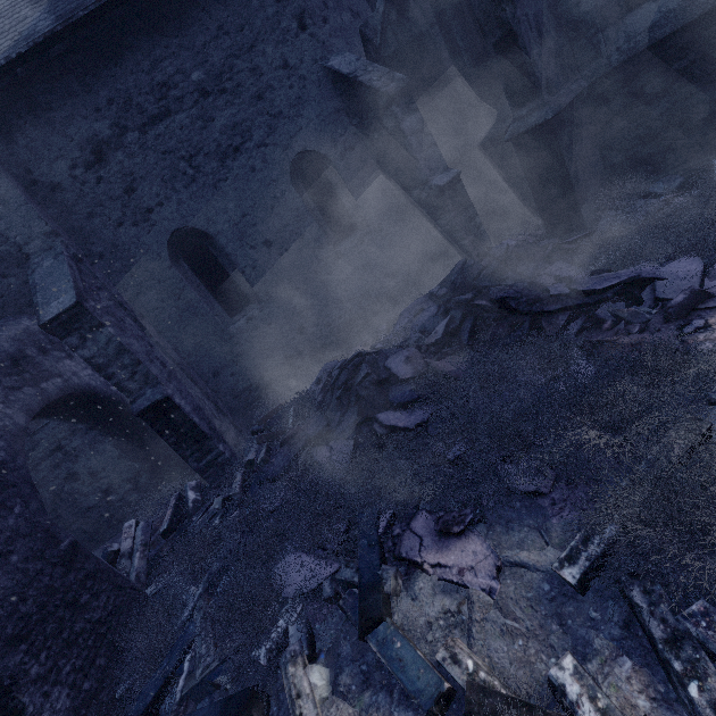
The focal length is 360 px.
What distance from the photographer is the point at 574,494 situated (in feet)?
10.2

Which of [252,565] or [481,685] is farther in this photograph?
[252,565]

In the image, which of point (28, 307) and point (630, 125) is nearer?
point (630, 125)

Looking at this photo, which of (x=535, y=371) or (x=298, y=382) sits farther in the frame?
(x=298, y=382)

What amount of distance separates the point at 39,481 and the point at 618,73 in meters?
12.4

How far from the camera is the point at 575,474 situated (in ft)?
10.7

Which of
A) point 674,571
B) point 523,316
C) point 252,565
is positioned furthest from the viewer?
point 523,316

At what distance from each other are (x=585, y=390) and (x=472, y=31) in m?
7.71

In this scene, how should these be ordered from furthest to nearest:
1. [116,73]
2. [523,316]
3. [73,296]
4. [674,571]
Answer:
1. [116,73]
2. [73,296]
3. [523,316]
4. [674,571]

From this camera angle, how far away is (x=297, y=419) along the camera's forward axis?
21.7ft

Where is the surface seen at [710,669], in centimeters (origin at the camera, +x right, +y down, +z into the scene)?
(182, 161, 188)

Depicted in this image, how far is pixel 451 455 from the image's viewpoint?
397 cm

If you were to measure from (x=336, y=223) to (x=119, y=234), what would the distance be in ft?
13.9

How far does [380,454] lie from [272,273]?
5.00 meters

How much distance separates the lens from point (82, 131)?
6283 mm

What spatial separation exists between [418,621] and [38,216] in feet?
26.5

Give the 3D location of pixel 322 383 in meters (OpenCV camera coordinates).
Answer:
(-0.69, 0.49, 7.02)

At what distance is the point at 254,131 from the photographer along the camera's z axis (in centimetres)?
698

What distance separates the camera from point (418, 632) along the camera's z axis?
2.92m

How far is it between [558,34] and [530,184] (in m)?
2.10

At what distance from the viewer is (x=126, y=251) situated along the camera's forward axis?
6918 mm

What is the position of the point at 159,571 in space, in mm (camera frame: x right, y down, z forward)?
(-2851, 3060, 5237)

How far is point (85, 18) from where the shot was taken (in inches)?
222
